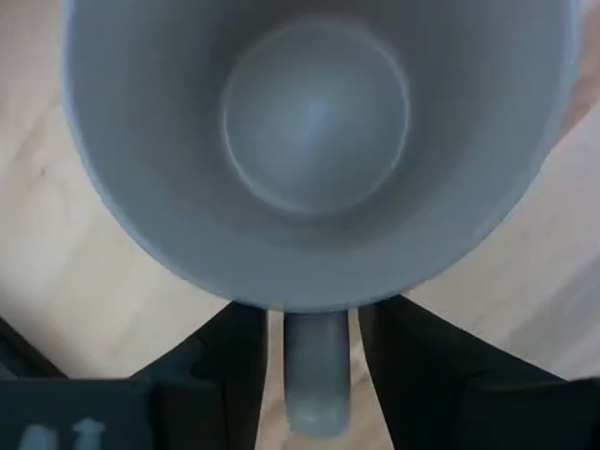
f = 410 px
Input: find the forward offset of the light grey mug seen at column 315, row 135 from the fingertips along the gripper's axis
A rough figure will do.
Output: 3 cm
